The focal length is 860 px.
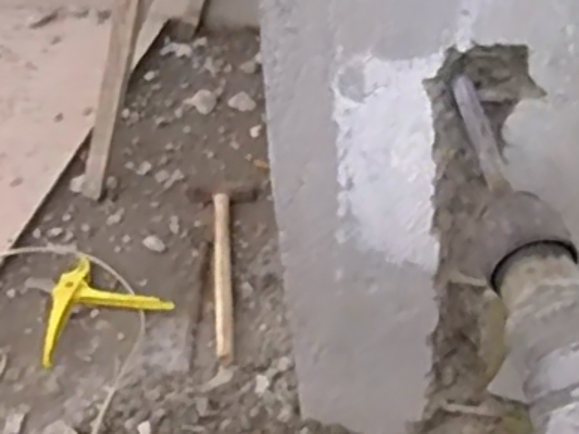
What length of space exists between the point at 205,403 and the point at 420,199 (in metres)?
0.400

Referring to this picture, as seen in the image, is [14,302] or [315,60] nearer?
[315,60]

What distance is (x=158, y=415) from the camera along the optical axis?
3.170 ft

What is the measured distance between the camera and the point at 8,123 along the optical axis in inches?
54.73

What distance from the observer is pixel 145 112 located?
1452 millimetres

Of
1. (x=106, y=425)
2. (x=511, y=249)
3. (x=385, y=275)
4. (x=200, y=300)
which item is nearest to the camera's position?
(x=511, y=249)

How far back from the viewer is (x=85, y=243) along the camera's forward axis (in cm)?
119.6

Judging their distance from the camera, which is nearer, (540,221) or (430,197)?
(540,221)

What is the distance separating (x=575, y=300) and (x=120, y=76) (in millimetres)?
794

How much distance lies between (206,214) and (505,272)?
775 mm

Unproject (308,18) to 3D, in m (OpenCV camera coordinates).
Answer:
(0.013, -0.139, 0.611)

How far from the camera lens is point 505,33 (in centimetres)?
57.4

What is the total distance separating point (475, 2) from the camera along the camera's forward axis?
0.563 metres

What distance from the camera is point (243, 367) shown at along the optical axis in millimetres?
1031

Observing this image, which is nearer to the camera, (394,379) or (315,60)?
(315,60)

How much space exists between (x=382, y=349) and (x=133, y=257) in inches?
18.23

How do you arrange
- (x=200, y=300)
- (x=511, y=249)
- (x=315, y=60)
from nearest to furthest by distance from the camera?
(x=511, y=249), (x=315, y=60), (x=200, y=300)

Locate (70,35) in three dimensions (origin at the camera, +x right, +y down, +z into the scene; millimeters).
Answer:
(-398, -331, 1595)

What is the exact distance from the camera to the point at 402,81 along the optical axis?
0.621 meters

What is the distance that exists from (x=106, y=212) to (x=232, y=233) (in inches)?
7.79

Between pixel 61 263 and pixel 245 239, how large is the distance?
249 millimetres

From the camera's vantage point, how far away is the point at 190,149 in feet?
4.445

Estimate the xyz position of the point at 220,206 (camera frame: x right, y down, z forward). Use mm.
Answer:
(-98, -14, 1223)
